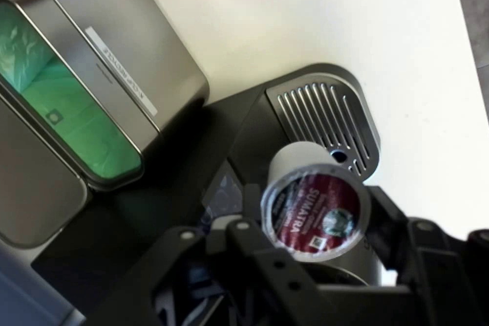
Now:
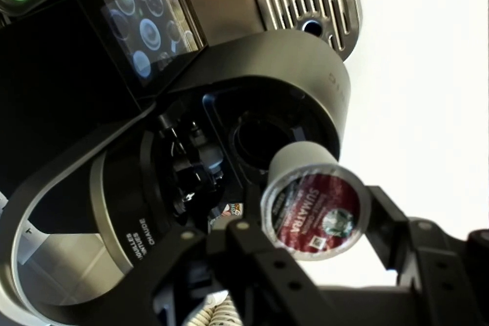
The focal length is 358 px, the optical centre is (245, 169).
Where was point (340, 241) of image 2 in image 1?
moved
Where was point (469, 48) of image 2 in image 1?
[479, 159]
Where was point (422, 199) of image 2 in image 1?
hidden
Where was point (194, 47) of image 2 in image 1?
hidden
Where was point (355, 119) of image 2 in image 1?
hidden
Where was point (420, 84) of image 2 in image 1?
[439, 187]
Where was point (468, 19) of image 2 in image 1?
[473, 139]
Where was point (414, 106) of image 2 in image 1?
[437, 204]
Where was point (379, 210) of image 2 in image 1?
on the gripper
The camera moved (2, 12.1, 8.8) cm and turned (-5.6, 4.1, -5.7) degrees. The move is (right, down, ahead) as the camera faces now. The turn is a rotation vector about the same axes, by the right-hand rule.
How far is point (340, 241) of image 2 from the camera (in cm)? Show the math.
Match in image 1: it moved, so can't triangulate
Depth by eye ≈ 16.0 cm
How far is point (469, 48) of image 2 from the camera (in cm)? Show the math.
Match in image 1: (479, 159)
Lens distortion: small
With the camera's turn undone = (479, 159) rotated by (5.6, -4.1, 5.7) degrees = (446, 146)
Disparity in y = 146 - 48 = 98 px
Pixels from centre = 146 - 169 = -23 px
Depth = (focal length · move down - pixels from centre · move ahead) / disparity = (358 · 12.1 - (-23) · 8.8) / 98 = (4331.8 - (-202.4)) / 98 = 4534.2 / 98 = 46.3 cm
